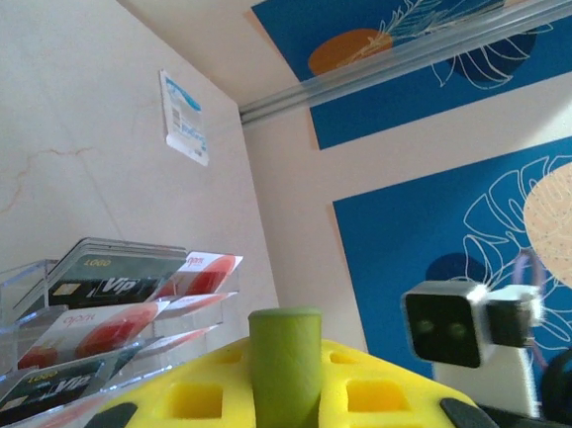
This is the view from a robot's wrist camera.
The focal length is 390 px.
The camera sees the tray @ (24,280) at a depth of 182 mm.
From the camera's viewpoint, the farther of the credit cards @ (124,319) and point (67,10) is point (67,10).
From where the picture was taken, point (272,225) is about 814 mm away.
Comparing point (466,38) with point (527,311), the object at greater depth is point (466,38).
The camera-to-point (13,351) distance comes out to 184 mm.
